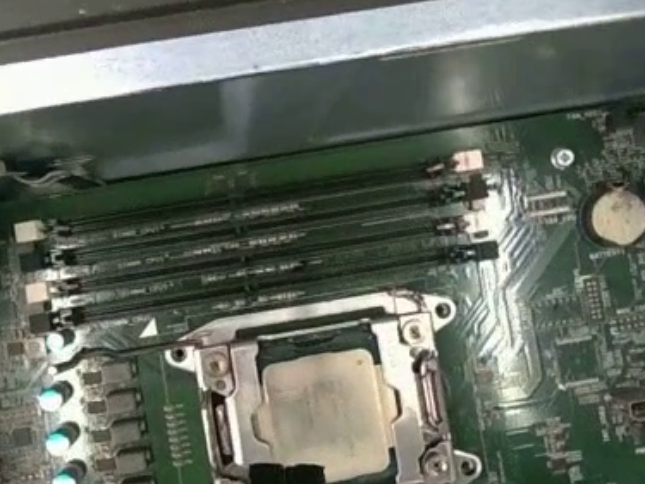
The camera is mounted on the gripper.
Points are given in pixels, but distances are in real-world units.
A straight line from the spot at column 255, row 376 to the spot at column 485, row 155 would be 11.2 cm long.
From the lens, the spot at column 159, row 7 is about 8.9 cm away.
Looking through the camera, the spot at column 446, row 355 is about 24.8 cm away.
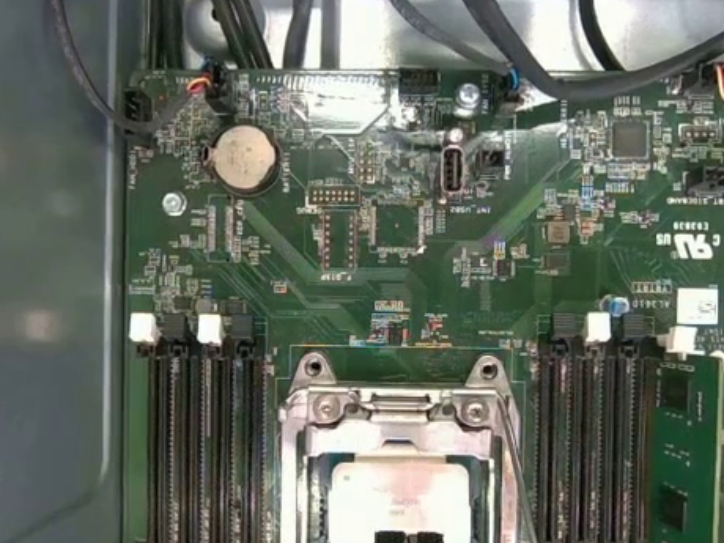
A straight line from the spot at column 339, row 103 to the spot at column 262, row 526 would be 13.8 cm long.
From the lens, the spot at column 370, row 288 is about 20.1 cm away.
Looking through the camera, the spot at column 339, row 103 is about 20.5 cm away.
